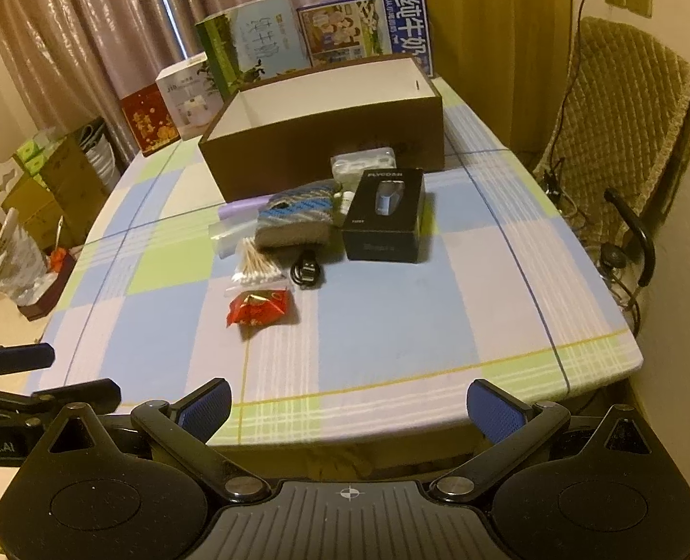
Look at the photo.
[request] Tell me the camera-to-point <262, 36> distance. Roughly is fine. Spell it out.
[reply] Sixty-two centimetres
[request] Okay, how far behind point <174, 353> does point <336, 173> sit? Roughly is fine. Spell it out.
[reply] Ten centimetres
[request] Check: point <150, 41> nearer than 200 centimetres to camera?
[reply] Yes
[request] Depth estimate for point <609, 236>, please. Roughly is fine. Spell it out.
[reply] Seventy-three centimetres
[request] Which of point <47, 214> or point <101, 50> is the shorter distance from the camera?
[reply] Point <47, 214>
